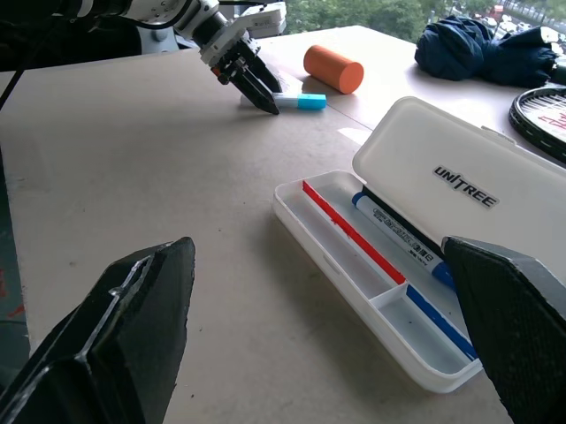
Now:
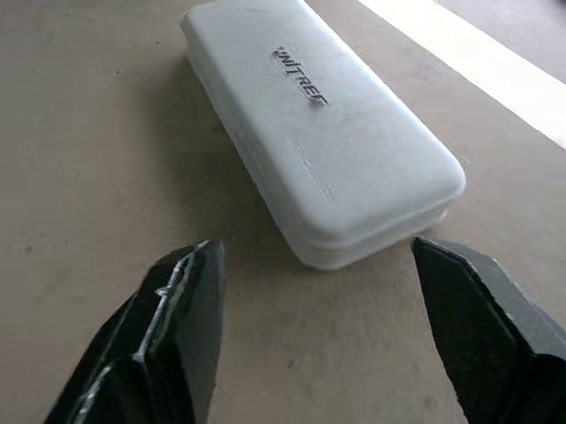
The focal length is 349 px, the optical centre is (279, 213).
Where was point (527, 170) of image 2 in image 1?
hidden
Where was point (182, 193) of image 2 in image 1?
[302, 333]
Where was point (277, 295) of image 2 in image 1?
[404, 418]
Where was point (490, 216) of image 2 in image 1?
hidden
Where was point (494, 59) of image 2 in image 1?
hidden
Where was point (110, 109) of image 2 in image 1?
[222, 261]
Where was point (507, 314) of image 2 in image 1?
on the gripper
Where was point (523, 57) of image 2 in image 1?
hidden
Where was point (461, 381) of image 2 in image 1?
on the gripper
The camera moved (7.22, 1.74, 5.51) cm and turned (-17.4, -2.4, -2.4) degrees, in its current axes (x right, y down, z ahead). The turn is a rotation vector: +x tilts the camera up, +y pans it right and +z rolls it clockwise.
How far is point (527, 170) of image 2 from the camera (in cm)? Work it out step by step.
Same point in image 1: hidden, so can't triangulate
Depth ≈ 18.3 cm
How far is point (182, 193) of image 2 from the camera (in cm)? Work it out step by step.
Same point in image 1: (302, 333)
Lens distortion: small
Corrected for the turn = (302, 333) rotated by (17.4, 2.4, 2.4) degrees = (313, 224)
Parallax in x = 313 - 182 = 131 px
Pixels from centre = 313 - 279 = 34 px
Depth = (focal length * move right - pixels from centre * move ahead) / parallax = (349 * 7.22 - 34 * 5.51) / 131 = (2519.78 - 187.34) / 131 = 2332.44 / 131 = 17.8 cm
